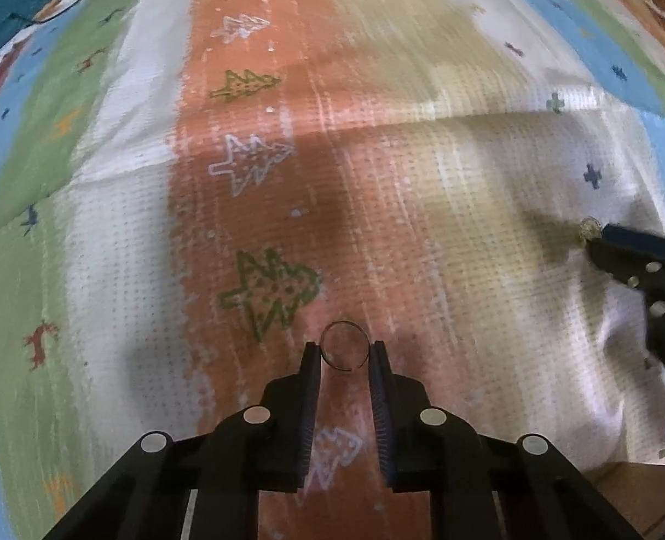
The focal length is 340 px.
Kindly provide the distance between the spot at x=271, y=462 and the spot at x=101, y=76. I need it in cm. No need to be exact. Approximately 28 centimeters.
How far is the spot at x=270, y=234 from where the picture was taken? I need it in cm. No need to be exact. Approximately 14 centimeters.
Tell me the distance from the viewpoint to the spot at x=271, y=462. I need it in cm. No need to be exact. Approximately 6 centimeters.
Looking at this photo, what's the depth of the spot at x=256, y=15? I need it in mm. Approximately 196 millimeters.
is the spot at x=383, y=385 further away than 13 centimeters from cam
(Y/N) N.
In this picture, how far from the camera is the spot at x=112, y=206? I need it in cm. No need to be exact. Approximately 15 centimeters.
